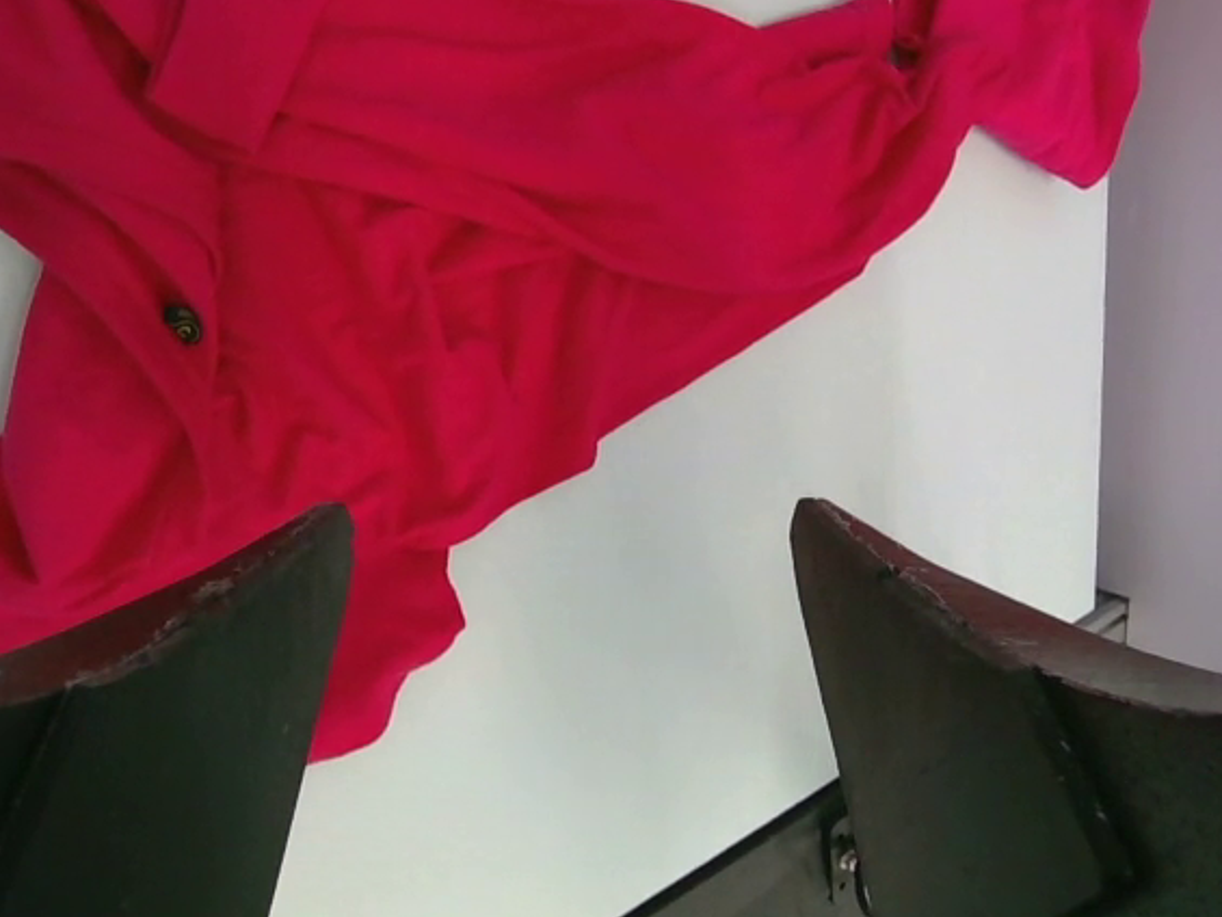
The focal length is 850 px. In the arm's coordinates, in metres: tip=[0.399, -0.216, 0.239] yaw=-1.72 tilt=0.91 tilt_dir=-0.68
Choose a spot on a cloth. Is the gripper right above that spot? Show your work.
Cloth: pixel (420, 219)
Going straight down, the gripper lands at: (275, 403)
Gap right in the picture ≈ 0.061 m
Gap up in the picture ≈ 0.073 m
Picture right, in the arm's axes = (cos(yaw), sin(yaw)) = (cos(-1.72), sin(-1.72)) = (-0.149, -0.989)
Picture up, in the arm's axes = (-sin(yaw), cos(yaw)) = (0.989, -0.149)
Move = gap right * picture right + gap up * picture up = 0.061 * (-0.149, -0.989) + 0.073 * (0.989, -0.149) = (0.063, -0.071) m
Target = tip + move = (0.399, -0.216) + (0.063, -0.071) = (0.462, -0.287) m
Length of the move = sqrt(0.063^2 + (-0.071)^2) = 0.095 m
Lined up (within 0.02 m)? 0.095 >= 0.02, so no
